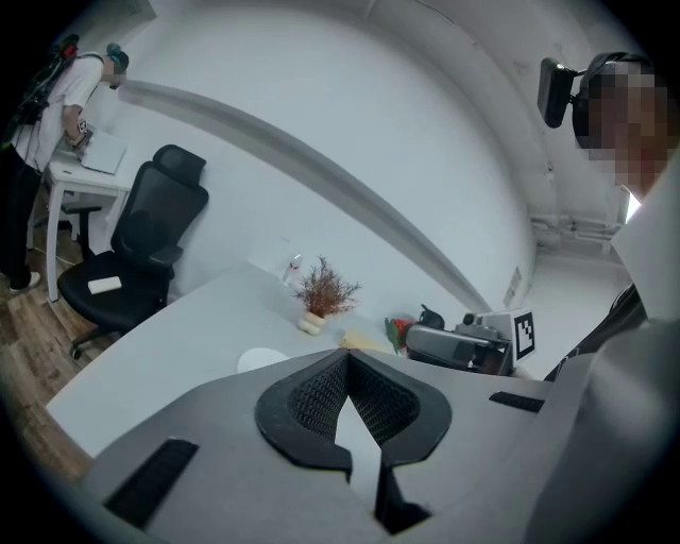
Work out whether the small white round plate @ column 264, row 360 or the strawberry @ column 402, row 328 is the more distant one.
1. the small white round plate
2. the strawberry
Answer: 1
distance from camera to the spot at column 240, row 143?
1. 0.709 m
2. 0.432 m
Answer: 1
Quick one: the spot at column 387, row 234 or the spot at column 304, row 181, which is farther out from the camera?
1. the spot at column 304, row 181
2. the spot at column 387, row 234
Answer: 2
The spot at column 421, row 270 closer than the spot at column 219, row 294?
1. Yes
2. No
Answer: 2
